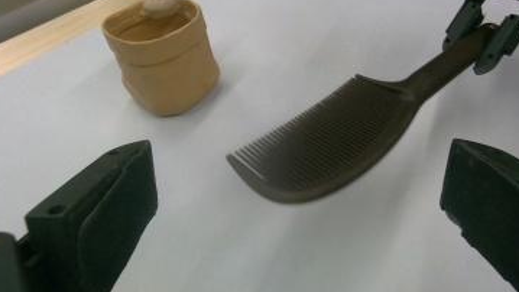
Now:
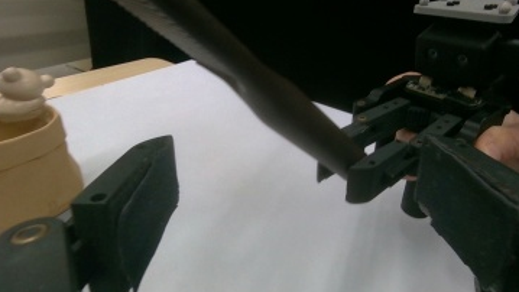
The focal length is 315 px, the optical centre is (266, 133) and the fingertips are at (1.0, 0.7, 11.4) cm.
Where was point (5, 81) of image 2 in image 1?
out of view
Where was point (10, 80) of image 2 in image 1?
out of view
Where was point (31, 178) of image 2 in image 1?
[191, 64]
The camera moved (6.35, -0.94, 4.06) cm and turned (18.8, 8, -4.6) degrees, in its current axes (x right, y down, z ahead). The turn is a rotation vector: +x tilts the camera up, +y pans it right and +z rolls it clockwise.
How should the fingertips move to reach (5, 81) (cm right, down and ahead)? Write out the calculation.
In image 1: out of view, so can't triangulate
Estimated depth ≈ 21.4 cm
Right of the camera ≈ -18.0 cm
Down from the camera ≈ -3.6 cm
Offset = (right, down, depth) − fingertips = (-18.0, -3.6, 21.4) − (1.0, 0.7, 11.4) = (-19.0, -4.3, 10.0) cm
Between the fingers? no
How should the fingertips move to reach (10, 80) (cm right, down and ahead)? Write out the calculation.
In image 1: out of view, so can't triangulate
Estimated depth ≈ 21.5 cm
Right of the camera ≈ -17.7 cm
Down from the camera ≈ -3.7 cm
Offset = (right, down, depth) − fingertips = (-17.7, -3.7, 21.5) − (1.0, 0.7, 11.4) = (-18.7, -4.4, 10.1) cm
Between the fingers? no
